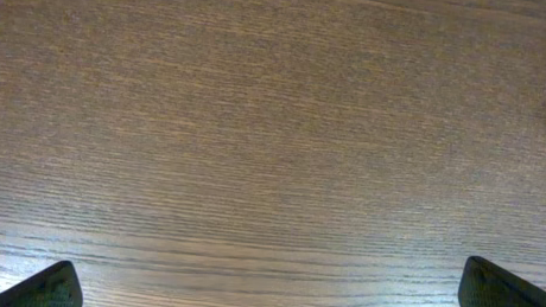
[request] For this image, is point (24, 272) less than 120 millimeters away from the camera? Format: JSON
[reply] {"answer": false}
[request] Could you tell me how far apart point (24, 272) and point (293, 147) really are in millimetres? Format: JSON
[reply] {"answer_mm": 171}
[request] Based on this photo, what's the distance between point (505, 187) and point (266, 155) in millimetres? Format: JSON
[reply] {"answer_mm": 133}
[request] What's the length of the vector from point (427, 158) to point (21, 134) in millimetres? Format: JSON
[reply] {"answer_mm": 221}
